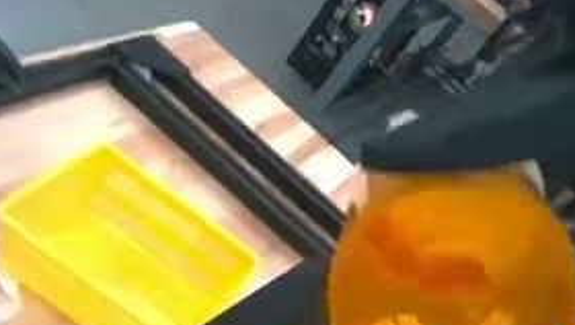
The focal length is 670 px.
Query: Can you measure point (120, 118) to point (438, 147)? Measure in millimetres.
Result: Approx. 589mm
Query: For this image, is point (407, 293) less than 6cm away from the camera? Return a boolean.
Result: False
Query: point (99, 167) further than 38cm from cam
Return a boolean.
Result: True
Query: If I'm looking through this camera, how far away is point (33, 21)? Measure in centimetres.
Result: Approx. 218.5cm
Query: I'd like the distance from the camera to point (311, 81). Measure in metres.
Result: Approx. 2.815m
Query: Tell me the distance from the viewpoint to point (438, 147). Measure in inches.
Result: Approx. 3.9in
